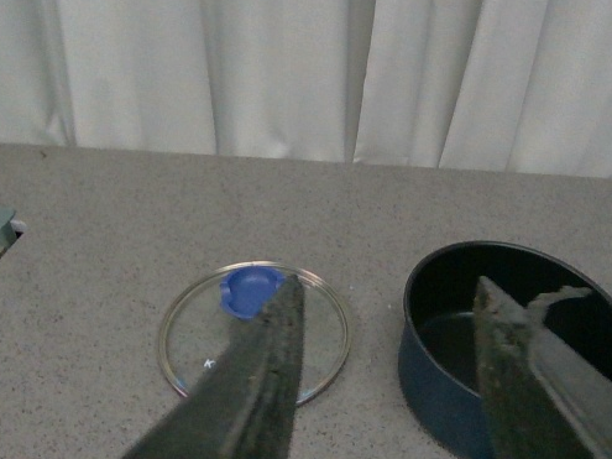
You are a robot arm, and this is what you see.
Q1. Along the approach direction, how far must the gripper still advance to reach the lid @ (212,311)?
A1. 27.0cm

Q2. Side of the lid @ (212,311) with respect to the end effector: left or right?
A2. Left

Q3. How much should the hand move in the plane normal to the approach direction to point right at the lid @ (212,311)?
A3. Left by 12.7cm / down by 25.2cm

